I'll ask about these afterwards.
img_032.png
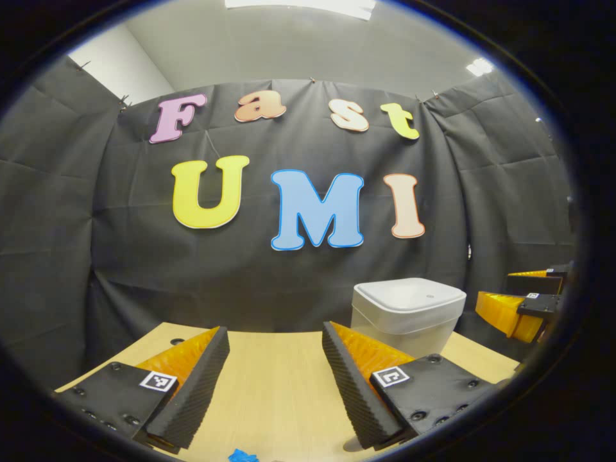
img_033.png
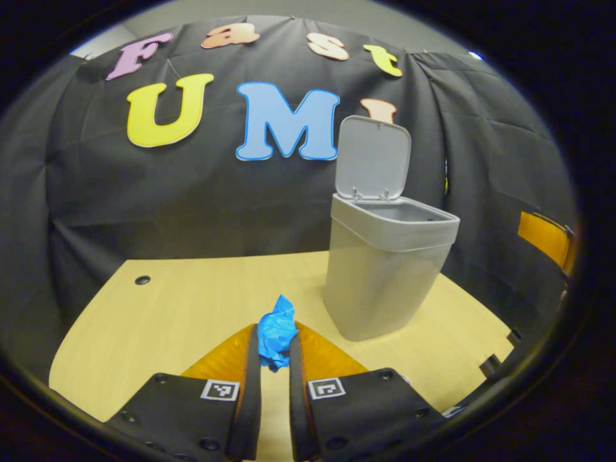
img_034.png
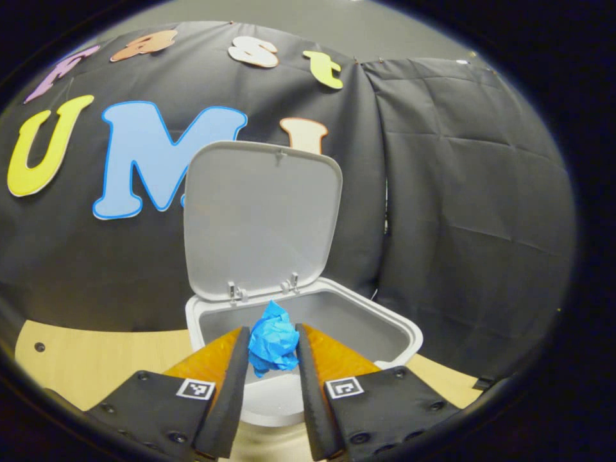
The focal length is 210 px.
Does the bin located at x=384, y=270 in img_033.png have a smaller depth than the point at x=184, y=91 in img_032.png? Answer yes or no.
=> yes
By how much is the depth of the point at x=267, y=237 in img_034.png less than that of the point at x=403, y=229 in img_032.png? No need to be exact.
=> 0.53 metres
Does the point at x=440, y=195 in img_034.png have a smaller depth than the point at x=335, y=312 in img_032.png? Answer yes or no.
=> yes
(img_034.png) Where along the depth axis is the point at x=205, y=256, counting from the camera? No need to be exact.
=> approximately 0.20 metres
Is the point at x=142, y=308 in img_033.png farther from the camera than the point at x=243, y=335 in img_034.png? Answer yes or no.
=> yes
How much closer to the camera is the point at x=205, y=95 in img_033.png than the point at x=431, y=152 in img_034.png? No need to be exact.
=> 0.14 metres
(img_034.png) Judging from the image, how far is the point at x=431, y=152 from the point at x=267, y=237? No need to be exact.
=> approximately 0.71 metres
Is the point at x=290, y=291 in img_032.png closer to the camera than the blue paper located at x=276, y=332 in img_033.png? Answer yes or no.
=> no
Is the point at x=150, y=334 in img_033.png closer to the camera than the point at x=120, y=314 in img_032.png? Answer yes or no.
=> yes
